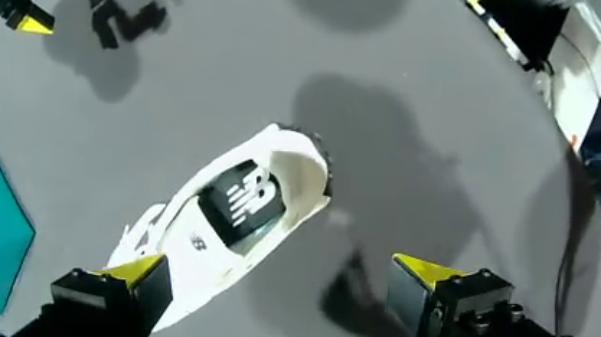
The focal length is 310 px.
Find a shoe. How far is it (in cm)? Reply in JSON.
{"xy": [254, 195], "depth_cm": 26.0}
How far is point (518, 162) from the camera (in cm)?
28.3
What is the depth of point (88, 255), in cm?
30.8
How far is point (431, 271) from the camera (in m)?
0.080
